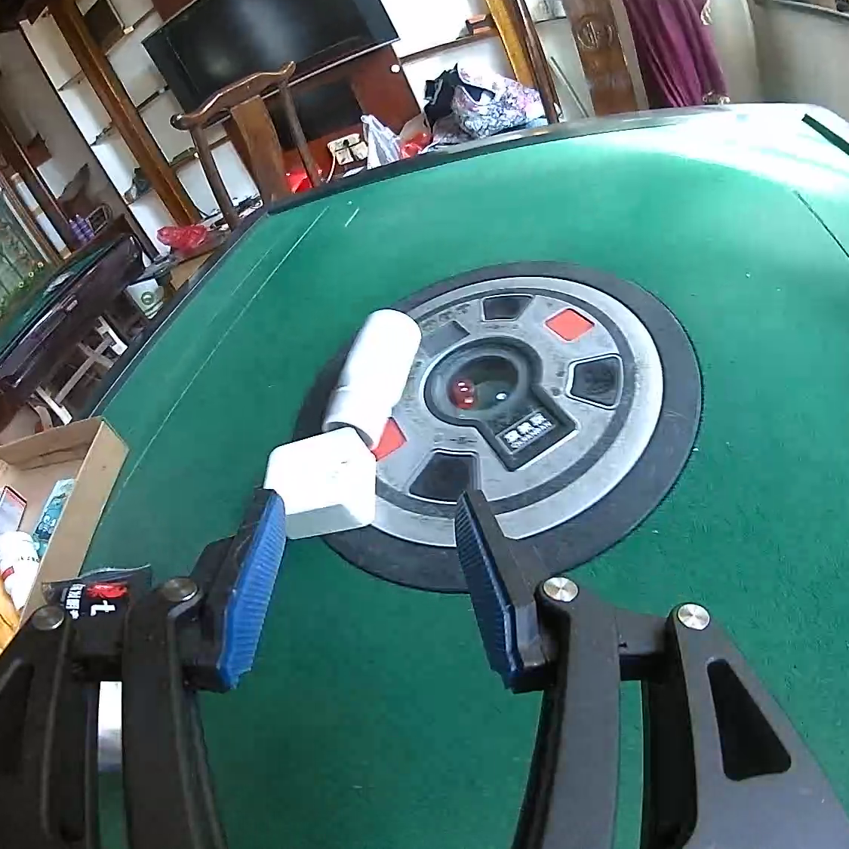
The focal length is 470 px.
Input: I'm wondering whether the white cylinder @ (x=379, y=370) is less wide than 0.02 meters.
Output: No
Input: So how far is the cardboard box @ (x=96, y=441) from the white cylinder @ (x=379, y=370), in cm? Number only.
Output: 23.5
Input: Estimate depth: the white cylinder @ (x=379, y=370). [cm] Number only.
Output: 24.3
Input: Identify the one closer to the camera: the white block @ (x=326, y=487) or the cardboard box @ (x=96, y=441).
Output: white block
